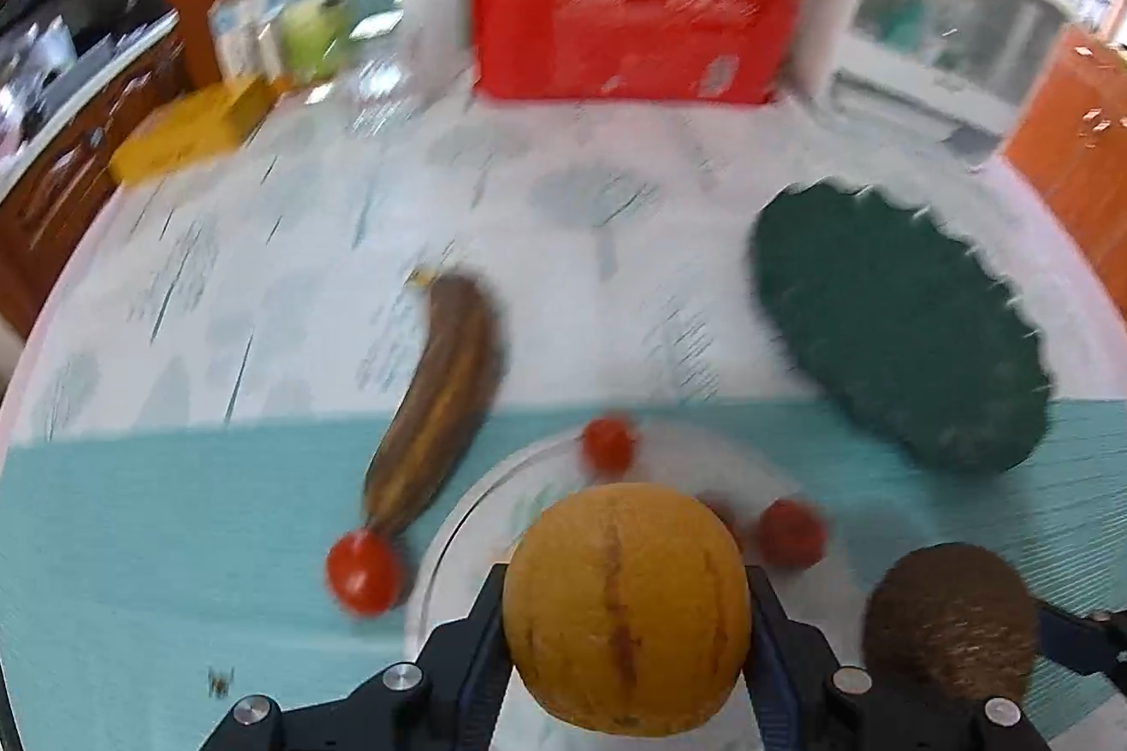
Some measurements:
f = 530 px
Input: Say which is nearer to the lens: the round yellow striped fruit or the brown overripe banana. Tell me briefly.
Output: Looks like the round yellow striped fruit.
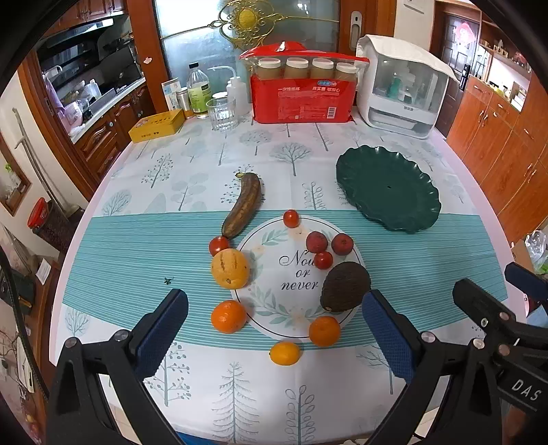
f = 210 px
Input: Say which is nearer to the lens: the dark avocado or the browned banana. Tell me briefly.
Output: Looks like the dark avocado.
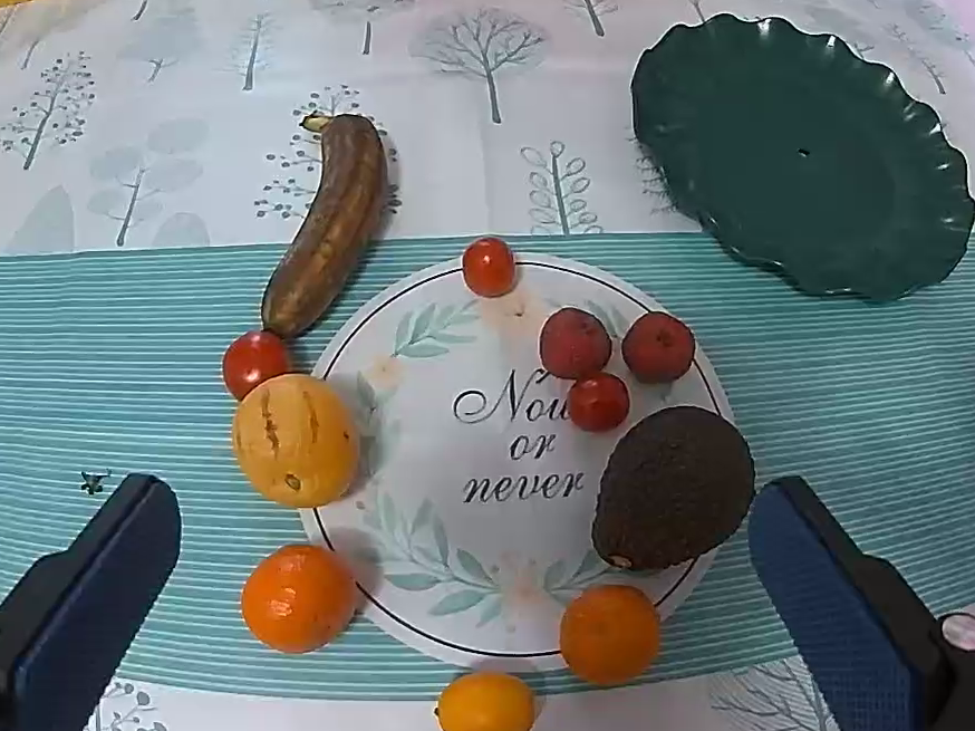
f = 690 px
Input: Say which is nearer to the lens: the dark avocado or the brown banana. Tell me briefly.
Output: Looks like the dark avocado.
